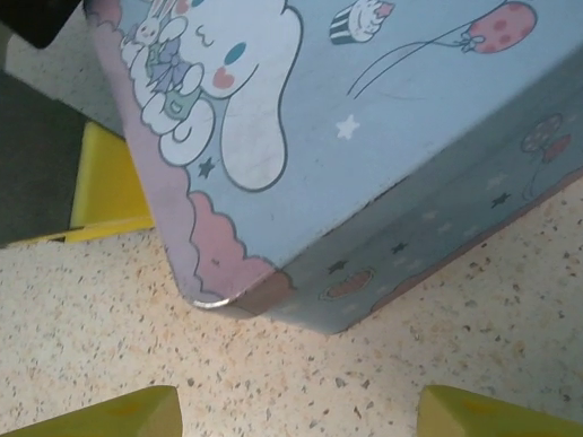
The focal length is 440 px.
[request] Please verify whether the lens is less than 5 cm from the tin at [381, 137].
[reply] No.
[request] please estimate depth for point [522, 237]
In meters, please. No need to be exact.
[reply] About 0.15 m.
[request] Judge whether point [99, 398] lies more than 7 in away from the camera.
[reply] Yes.
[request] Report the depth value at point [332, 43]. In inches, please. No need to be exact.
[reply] I'd say 5 in.
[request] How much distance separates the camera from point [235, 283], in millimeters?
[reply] That's 105 mm.
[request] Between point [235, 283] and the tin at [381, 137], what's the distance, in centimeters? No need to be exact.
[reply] approx 5 cm
